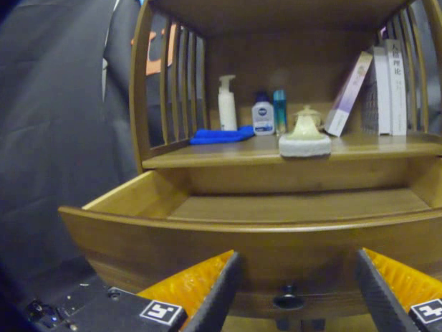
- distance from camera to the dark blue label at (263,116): 619 mm.
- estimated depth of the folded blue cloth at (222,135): 558 mm.
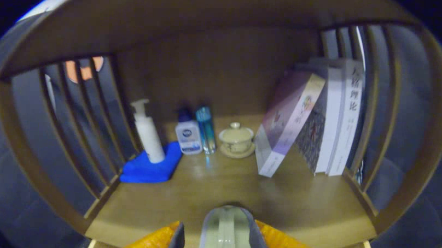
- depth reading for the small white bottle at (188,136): 439 mm.
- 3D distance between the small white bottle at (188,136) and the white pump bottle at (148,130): 103 mm.
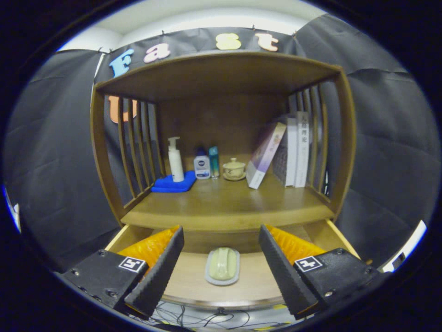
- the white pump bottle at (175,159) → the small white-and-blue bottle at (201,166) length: 103 mm.
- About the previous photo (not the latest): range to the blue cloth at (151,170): 368 mm.
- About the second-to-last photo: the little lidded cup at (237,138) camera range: 395 mm.
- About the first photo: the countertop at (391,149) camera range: 276 mm.
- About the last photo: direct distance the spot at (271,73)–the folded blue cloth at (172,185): 482 mm.
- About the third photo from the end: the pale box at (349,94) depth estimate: 429 mm.
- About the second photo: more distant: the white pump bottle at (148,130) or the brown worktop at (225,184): The white pump bottle.
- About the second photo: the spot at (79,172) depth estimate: 246 mm.
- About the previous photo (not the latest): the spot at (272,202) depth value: 265 mm.
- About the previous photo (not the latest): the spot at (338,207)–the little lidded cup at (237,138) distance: 269 mm.
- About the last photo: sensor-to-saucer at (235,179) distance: 535 mm.
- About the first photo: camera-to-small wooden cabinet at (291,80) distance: 598 mm.
